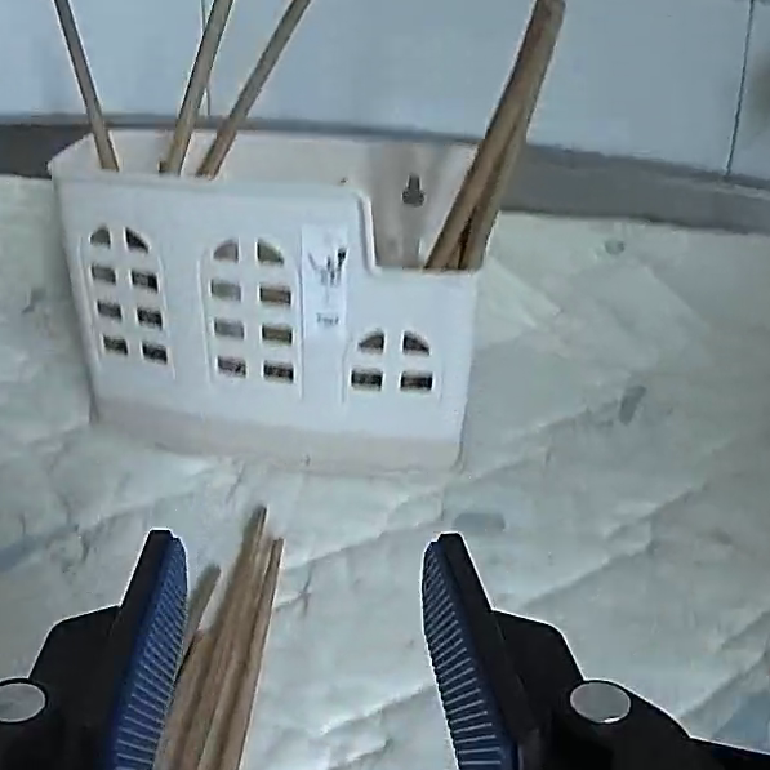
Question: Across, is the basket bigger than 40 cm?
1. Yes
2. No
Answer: 2. No

